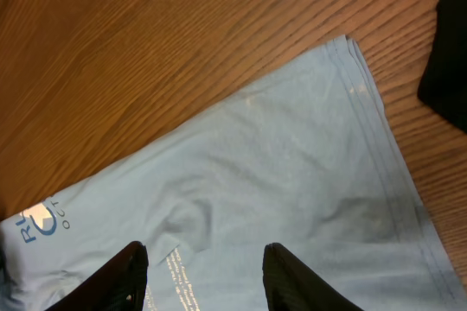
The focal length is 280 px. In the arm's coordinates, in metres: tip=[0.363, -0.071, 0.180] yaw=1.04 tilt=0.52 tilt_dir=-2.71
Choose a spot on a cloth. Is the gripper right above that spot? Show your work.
Cloth: at (278, 169)
Spot straight below the gripper: (289, 166)
Error right in the image: about -0.010 m
Error up in the image: about -0.003 m
Image right, in the arm's axes = (cos(yaw), sin(yaw)) = (cos(1.04), sin(1.04)) = (0.506, 0.862)
Image up, in the arm's axes = (-sin(yaw), cos(yaw)) = (-0.862, 0.506)
Move = error right * image right + error up * image up = -0.010 * (0.506, 0.862) + (-0.003) * (-0.862, 0.506) = (-0.002, -0.010) m
New position = tip + move = (0.363, -0.071) + (-0.002, -0.010) = (0.361, -0.081) m
Length of the move = sqrt((-0.002)^2 + (-0.010)^2) = 0.010 m
Lined up (within 0.02 m)? 0.010 < 0.02, so yes
